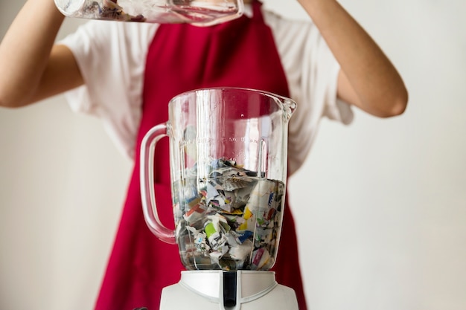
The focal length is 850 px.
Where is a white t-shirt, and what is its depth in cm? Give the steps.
Pixel: (126, 76)
Edges: (81, 71), (336, 85)
Size in the image = sqrt((336 - 81)**2 + (85 - 71)**2) = 255 px
Physical size ~ 39.5 cm
Distance from the camera = focal length * physical size / size in the image = 850 * 39.5 / 255 = 131.7 cm
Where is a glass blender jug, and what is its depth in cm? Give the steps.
Pixel: (222, 177)
Edges: (218, 269), (227, 88)
Size in the image = sqrt((227 - 218)**2 + (269 - 88)**2) = 181 px
Physical size ~ 19.5 cm
Distance from the camera = focal length * physical size / size in the image = 850 * 19.5 / 181 = 91.6 cm
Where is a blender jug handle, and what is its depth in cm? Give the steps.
Pixel: (149, 183)
Edges: (149, 130), (159, 239)
Size in the image = sqrt((159 - 149)**2 + (239 - 130)**2) = 109 px
Physical size ~ 12.4 cm
Distance from the camera = focal length * physical size / size in the image = 850 * 12.4 / 109 = 96.7 cm
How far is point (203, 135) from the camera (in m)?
0.91
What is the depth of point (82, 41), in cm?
127.0
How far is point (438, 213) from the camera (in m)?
1.51
